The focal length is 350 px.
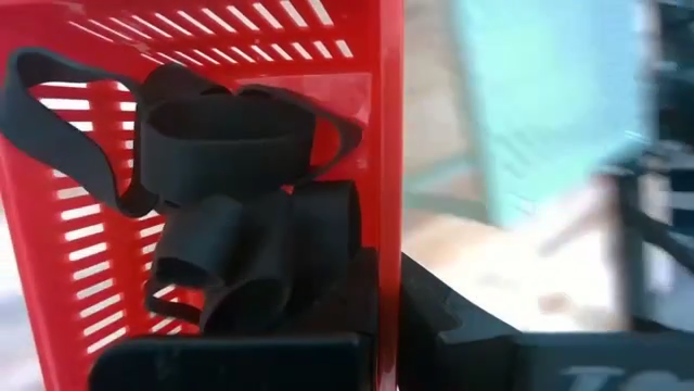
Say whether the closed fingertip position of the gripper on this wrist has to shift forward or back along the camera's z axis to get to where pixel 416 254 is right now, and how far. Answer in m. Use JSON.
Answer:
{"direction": "forward", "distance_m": 0.250}

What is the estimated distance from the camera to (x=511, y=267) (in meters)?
0.44

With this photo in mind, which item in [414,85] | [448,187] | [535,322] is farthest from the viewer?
[535,322]

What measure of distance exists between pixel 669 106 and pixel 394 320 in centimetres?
65.2

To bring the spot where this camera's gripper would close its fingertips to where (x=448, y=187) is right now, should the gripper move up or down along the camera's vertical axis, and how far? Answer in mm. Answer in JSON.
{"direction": "up", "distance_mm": 31}

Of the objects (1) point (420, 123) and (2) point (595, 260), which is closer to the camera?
(1) point (420, 123)

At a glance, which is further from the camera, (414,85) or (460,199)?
(460,199)

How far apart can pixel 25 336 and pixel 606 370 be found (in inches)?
11.42

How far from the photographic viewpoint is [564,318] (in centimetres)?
50.9

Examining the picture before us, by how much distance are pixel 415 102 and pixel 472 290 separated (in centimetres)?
22.3

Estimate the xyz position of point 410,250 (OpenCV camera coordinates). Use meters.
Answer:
(0.062, 0.052, 0.355)

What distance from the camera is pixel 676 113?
1.658ft

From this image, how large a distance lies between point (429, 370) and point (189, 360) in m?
0.04

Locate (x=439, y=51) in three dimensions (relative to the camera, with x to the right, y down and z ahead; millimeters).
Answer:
(92, -150, 356)

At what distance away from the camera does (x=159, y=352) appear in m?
0.04

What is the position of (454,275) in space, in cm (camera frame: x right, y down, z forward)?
(11.7, 8.5, 38.9)

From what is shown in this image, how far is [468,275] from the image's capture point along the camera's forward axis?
0.40 metres

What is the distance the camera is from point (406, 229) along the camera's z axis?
0.35 metres

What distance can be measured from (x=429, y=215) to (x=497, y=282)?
0.14 m

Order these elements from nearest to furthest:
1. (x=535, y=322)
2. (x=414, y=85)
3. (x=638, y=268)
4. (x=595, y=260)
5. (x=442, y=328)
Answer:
(x=442, y=328) → (x=414, y=85) → (x=535, y=322) → (x=595, y=260) → (x=638, y=268)

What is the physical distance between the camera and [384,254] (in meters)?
0.08

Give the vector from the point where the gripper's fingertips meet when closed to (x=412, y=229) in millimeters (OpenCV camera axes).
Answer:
(53, 12, 243)

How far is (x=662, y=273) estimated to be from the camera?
607 mm

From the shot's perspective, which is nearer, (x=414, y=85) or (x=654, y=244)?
(x=414, y=85)

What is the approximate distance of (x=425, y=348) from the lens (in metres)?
0.06

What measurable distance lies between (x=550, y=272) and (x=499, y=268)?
4.35 inches

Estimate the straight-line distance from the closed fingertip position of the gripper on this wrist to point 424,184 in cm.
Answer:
25.9
